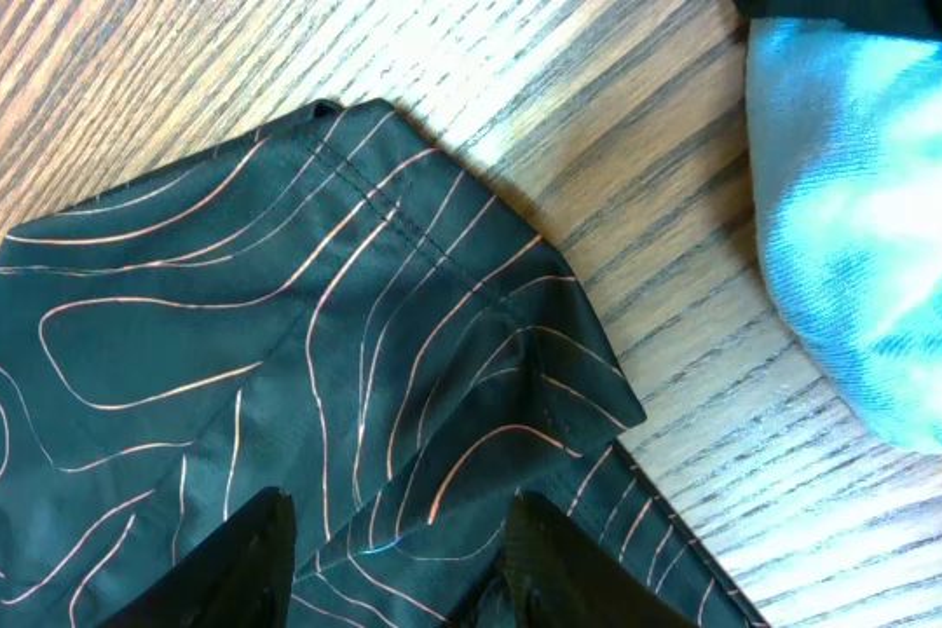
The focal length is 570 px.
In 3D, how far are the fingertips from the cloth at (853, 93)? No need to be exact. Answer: 0.10 metres
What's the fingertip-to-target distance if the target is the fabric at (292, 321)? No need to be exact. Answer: 0.07 metres
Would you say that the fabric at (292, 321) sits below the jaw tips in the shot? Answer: no
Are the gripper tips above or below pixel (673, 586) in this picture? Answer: above
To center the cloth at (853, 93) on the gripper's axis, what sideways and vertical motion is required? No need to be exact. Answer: right: 0.07 metres, up: 0.07 metres
